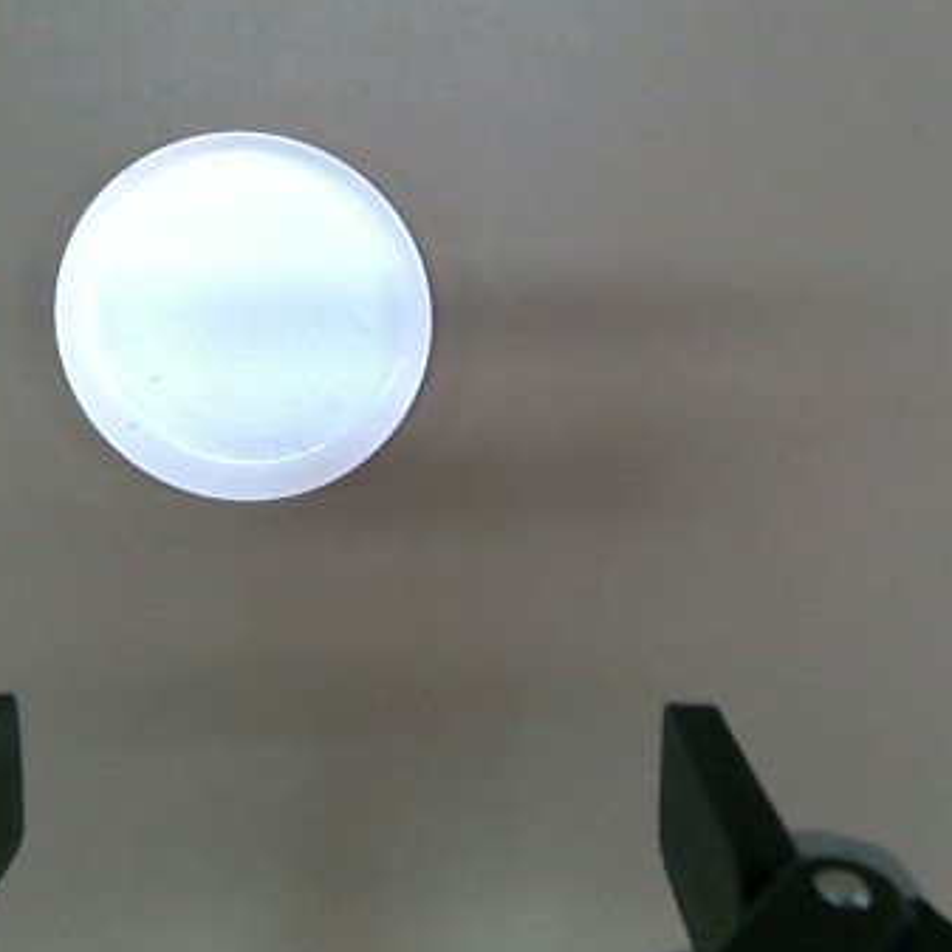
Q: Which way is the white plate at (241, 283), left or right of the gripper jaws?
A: left
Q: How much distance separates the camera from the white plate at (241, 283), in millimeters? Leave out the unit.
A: 551
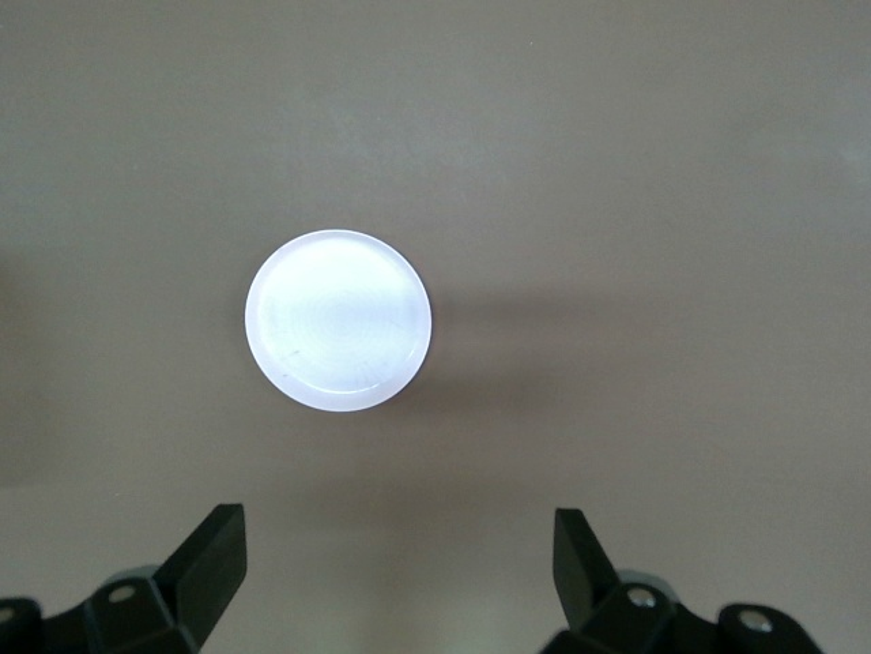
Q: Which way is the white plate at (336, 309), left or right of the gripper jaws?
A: left
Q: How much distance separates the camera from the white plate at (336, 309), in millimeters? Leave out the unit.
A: 539
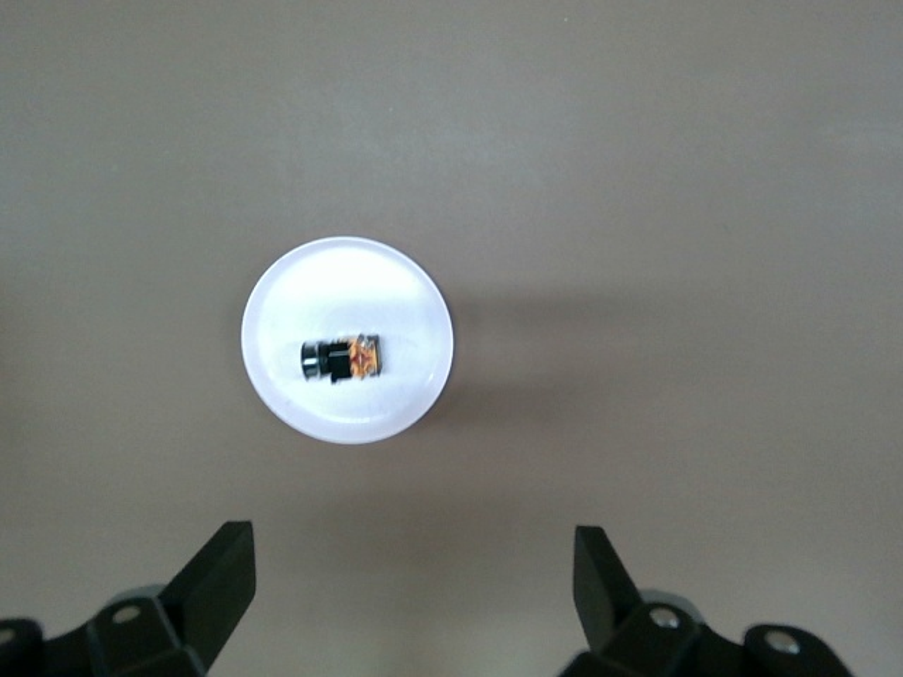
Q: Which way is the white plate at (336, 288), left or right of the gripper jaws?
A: left
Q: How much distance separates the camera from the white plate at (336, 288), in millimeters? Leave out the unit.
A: 482
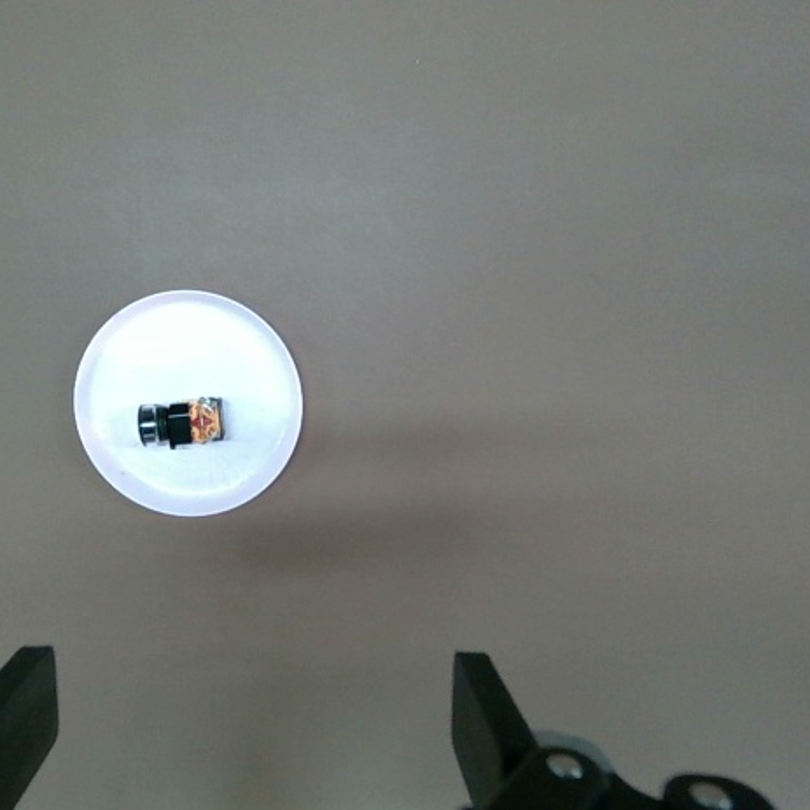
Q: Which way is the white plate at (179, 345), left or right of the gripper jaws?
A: left
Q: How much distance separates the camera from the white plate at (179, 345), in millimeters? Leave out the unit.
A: 557
